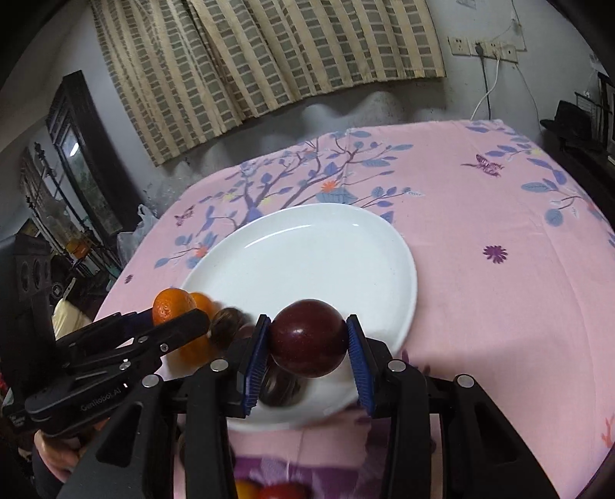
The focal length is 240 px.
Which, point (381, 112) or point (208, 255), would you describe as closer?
point (208, 255)

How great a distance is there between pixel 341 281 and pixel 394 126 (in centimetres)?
42.3

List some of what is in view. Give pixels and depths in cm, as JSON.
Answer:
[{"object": "dark plum", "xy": [306, 338], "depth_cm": 9.9}, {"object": "pink-clothed table", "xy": [500, 215], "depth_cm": 20.5}]

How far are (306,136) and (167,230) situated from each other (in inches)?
28.47

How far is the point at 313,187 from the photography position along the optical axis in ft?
1.210

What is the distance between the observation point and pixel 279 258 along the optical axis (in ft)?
0.918

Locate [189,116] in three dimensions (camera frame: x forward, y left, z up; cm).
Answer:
(75.4, 49.6, 60.1)

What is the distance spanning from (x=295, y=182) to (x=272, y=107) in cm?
54.9

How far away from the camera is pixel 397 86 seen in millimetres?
687

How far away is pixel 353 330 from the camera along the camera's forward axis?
109 mm

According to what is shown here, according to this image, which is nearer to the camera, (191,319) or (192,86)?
(191,319)

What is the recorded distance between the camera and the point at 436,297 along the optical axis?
182 mm

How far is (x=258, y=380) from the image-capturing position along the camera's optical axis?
8.4 centimetres

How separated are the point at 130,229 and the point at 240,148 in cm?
94.7

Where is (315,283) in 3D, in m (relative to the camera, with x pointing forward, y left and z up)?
(0.238, -0.006, -0.022)

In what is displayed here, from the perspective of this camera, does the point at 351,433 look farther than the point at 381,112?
No

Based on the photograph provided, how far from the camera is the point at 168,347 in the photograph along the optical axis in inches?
4.63

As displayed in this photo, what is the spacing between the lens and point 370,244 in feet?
0.758
